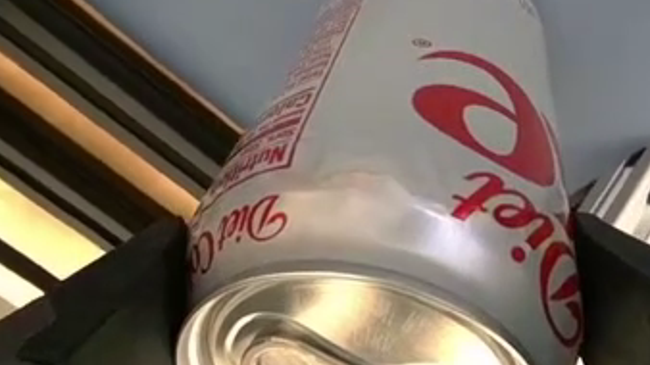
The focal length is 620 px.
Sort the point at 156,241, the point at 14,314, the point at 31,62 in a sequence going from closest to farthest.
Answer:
the point at 14,314 < the point at 156,241 < the point at 31,62

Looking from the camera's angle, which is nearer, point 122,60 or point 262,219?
point 262,219

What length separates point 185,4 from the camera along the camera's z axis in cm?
17.2

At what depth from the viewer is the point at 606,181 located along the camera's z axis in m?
0.188

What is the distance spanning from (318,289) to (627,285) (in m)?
0.042

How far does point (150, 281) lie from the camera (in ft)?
0.274

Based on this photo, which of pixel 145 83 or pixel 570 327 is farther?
pixel 145 83

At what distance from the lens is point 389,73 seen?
105 mm

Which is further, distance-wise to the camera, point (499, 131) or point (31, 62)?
point (31, 62)

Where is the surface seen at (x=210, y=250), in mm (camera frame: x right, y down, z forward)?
(-17, 10, 92)

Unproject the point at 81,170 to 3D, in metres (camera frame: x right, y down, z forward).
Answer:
(-0.076, -0.004, 0.193)

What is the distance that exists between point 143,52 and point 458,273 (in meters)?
0.131

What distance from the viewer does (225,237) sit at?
9.1cm

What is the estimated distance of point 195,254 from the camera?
9.5 cm

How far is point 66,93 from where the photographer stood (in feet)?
0.574

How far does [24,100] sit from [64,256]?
2.25 inches

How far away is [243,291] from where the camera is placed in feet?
0.285

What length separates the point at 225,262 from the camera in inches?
3.50

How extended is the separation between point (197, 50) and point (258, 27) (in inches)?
0.81

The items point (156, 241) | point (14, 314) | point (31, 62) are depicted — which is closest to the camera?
point (14, 314)

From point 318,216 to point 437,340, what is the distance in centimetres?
2.3

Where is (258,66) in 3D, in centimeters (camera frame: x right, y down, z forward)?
(-2.0, -3.4, 18.2)

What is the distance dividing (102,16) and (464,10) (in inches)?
4.19
